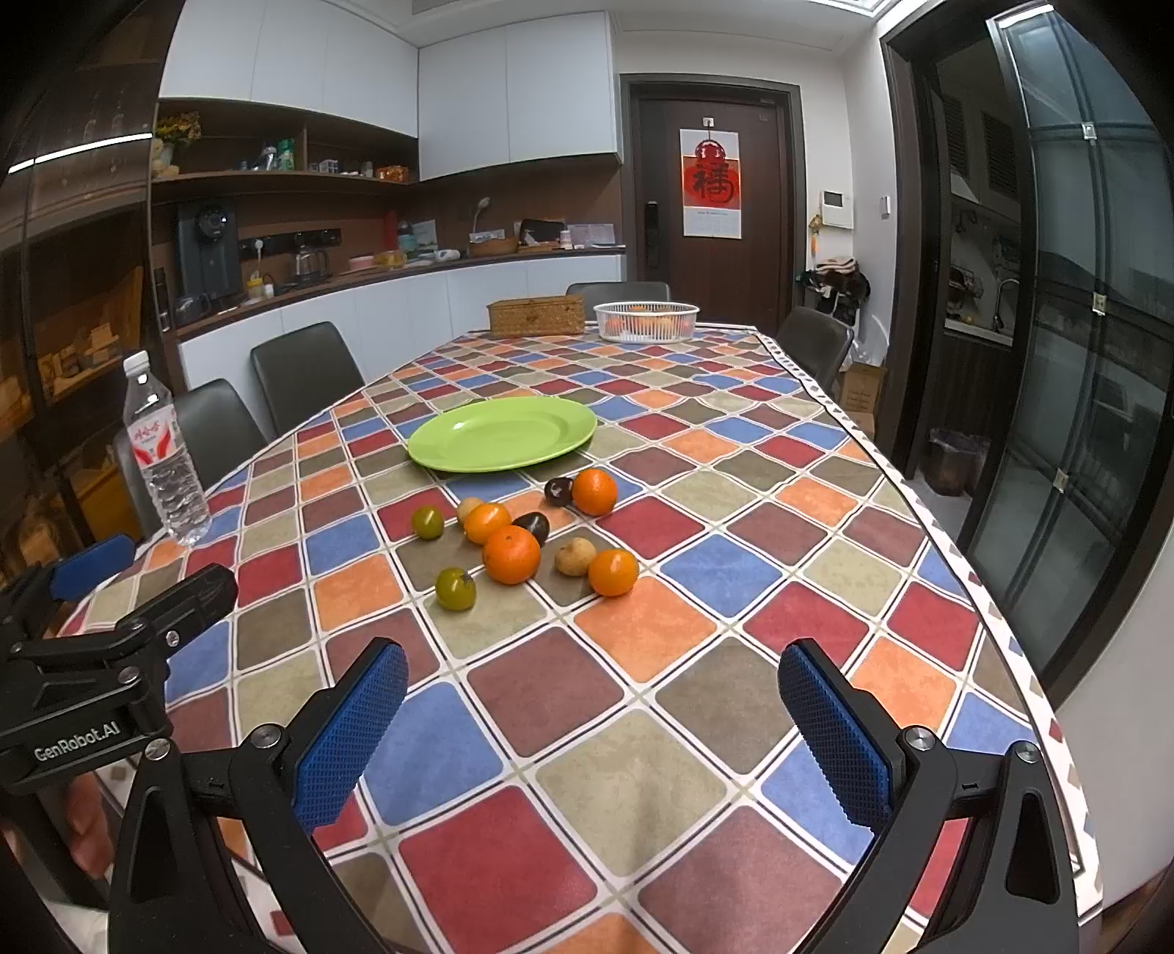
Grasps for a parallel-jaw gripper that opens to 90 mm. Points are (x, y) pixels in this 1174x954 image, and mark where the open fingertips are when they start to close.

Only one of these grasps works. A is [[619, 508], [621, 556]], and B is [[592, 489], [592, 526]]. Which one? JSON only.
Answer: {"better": "B", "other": "finger_hits_object"}

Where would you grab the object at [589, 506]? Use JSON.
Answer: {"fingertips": [[564, 522], [625, 492]]}

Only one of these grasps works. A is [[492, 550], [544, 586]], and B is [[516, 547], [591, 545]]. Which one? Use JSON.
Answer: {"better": "A", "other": "slips"}

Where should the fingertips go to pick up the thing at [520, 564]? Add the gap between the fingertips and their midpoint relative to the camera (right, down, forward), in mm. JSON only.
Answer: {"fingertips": [[475, 568], [552, 567]], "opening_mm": 56, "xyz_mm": [-57, 44, 313]}

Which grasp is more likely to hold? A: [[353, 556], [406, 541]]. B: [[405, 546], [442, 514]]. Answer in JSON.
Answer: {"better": "B", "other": "misses"}

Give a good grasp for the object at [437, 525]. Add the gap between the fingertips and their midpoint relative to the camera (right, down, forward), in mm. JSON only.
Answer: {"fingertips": [[403, 539], [456, 523]], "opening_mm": 47, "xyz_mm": [-137, 21, 360]}

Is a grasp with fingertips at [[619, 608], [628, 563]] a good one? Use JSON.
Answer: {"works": true}

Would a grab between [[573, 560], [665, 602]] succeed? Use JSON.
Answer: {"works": false, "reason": "blocked"}

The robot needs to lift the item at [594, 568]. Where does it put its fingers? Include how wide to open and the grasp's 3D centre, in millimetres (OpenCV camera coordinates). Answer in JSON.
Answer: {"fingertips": [[569, 593], [655, 573]], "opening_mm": 61, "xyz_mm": [13, 52, 298]}

